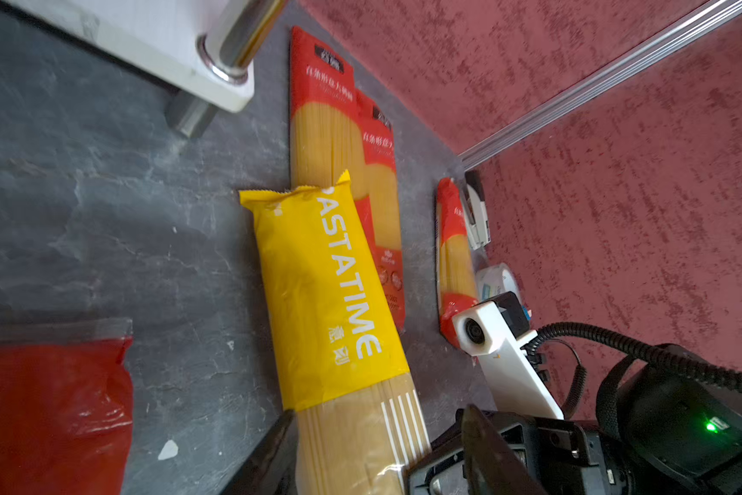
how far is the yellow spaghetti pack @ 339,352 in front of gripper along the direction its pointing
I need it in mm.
76

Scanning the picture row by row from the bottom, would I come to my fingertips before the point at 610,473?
no

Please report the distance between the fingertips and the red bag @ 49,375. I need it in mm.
131

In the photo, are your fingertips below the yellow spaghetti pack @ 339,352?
yes

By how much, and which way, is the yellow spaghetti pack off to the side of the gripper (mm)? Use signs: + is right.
-24

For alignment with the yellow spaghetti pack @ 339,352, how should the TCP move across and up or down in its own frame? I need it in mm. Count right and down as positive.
-24, 43

